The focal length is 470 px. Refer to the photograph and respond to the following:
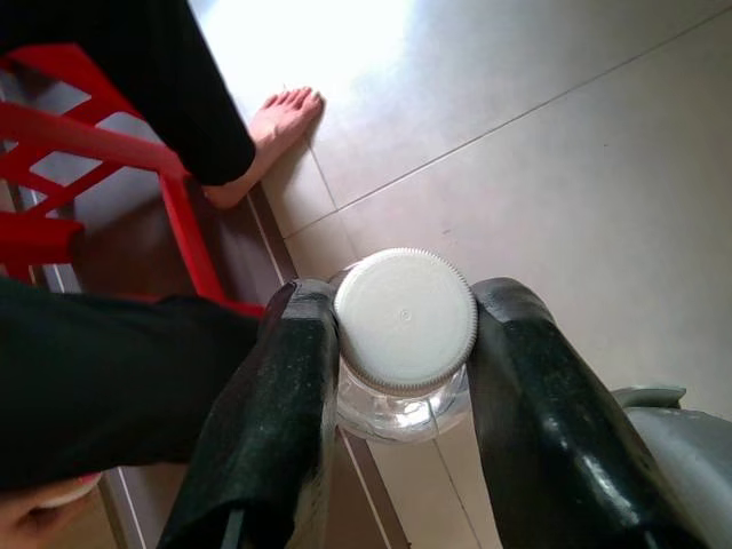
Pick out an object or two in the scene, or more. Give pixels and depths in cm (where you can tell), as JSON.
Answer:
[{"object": "clear plastic bottle", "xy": [402, 402]}, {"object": "red chair", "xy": [173, 195], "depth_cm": 61.0}, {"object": "white ribbed cap", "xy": [406, 318], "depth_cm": 8.7}]

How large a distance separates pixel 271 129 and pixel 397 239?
0.791 ft

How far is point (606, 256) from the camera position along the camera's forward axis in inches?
24.33

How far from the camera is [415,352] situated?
0.280 feet

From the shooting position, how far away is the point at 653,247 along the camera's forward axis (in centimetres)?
60.3

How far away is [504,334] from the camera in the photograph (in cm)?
7.5

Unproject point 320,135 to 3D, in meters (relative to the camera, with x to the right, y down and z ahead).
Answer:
(-0.076, -0.221, 0.737)

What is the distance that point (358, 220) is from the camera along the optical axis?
722mm

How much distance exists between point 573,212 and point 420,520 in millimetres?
488

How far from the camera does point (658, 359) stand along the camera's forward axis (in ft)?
1.941

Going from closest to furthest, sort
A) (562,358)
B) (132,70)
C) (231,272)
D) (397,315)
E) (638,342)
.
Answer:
(562,358) → (397,315) → (132,70) → (638,342) → (231,272)

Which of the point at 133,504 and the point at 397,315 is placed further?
the point at 133,504

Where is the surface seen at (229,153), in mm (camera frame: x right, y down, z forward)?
(-172, -149, 573)

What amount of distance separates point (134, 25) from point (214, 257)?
1.248 ft

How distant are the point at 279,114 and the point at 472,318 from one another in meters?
0.657

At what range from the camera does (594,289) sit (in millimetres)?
619

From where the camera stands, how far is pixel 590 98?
0.637 metres

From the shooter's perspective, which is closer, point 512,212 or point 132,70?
point 132,70
